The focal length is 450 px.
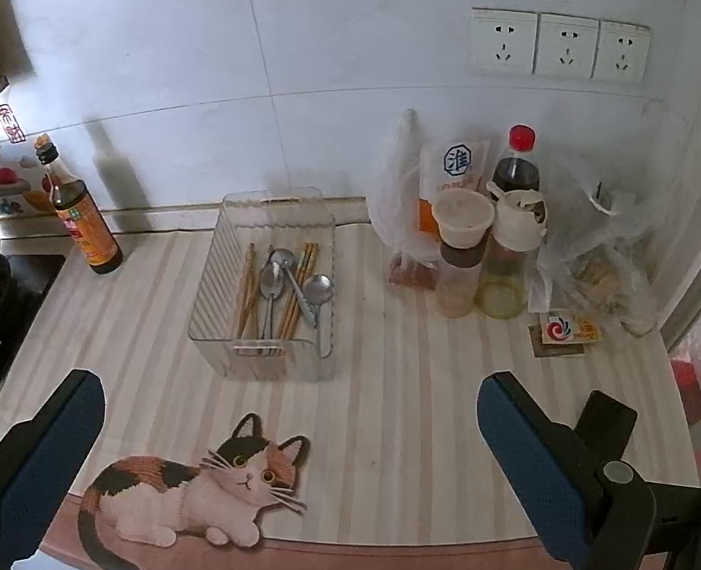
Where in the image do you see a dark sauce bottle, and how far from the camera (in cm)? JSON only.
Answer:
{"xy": [82, 217], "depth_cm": 60.3}

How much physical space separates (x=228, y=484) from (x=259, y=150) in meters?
0.46

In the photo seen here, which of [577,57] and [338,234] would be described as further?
[338,234]

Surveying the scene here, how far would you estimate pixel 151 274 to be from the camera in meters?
0.69

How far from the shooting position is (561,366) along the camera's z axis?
544mm

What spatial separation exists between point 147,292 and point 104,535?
0.38m

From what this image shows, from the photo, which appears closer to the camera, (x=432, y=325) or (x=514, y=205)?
(x=514, y=205)

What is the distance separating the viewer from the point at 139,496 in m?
0.45

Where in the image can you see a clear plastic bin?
(213,327)

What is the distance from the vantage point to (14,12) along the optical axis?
416 mm

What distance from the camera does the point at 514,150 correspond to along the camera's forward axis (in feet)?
1.68

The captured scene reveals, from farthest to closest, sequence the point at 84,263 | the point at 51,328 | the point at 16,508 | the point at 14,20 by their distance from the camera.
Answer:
the point at 84,263
the point at 51,328
the point at 14,20
the point at 16,508

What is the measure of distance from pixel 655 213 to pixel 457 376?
355 mm

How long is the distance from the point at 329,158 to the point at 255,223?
17.7 cm

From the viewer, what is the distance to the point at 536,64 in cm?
50.2

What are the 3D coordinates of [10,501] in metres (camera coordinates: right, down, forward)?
(-0.061, 0.043, 0.059)

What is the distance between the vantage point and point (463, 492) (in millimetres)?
455

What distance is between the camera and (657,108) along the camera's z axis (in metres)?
0.52

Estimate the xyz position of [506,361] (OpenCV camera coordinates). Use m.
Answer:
(0.205, 0.102, 0.560)
